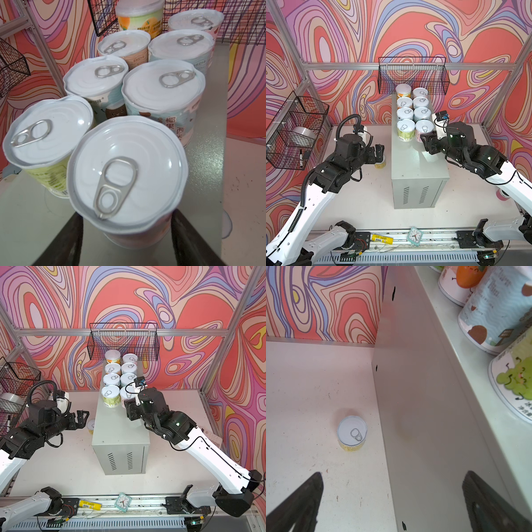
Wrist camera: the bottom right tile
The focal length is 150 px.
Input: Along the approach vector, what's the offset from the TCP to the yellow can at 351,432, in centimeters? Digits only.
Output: 23.3
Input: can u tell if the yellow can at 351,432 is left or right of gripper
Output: left
